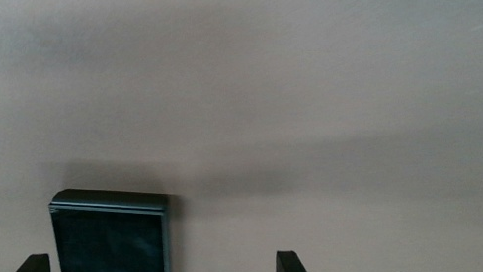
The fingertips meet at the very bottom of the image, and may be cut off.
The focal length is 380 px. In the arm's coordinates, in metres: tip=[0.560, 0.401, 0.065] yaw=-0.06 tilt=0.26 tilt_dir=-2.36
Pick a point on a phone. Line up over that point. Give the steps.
Phone: pixel (111, 232)
Where the gripper would land: (189, 187)
Offset right in the image ≈ -0.045 m
Offset up in the image ≈ -0.026 m
Image right, in the arm's axes = (cos(yaw), sin(yaw)) = (cos(-0.06), sin(-0.06)) = (0.998, -0.060)
Image up, in the arm's axes = (-sin(yaw), cos(yaw)) = (0.060, 0.998)
Move = offset right · image right + offset up · image up = -0.045 · (0.998, -0.060) + (-0.026) · (0.060, 0.998) = (-0.046, -0.023) m
Goal = tip + move = (0.560, 0.401) + (-0.046, -0.023) = (0.514, 0.378) m
Distance to move = √((-0.046)² + (-0.023)²) = 0.051 m
Lined up already (within 0.02 m)? 0.051 ≥ 0.02, so no
